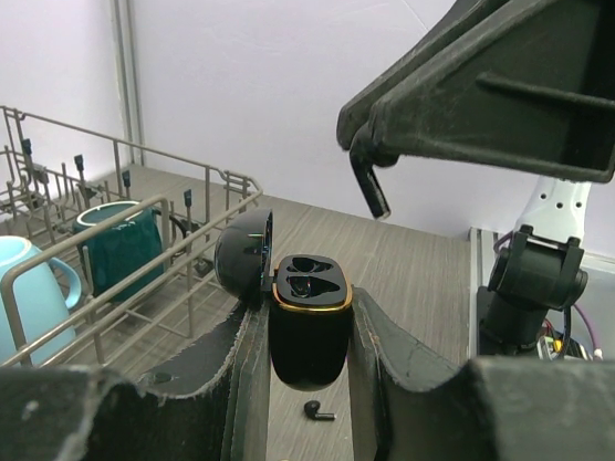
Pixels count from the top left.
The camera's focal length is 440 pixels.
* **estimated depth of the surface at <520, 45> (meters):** 0.128
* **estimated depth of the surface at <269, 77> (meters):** 0.807
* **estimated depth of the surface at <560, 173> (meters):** 0.137
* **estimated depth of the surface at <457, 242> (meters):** 0.763
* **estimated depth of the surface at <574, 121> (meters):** 0.139
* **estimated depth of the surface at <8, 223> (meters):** 0.663
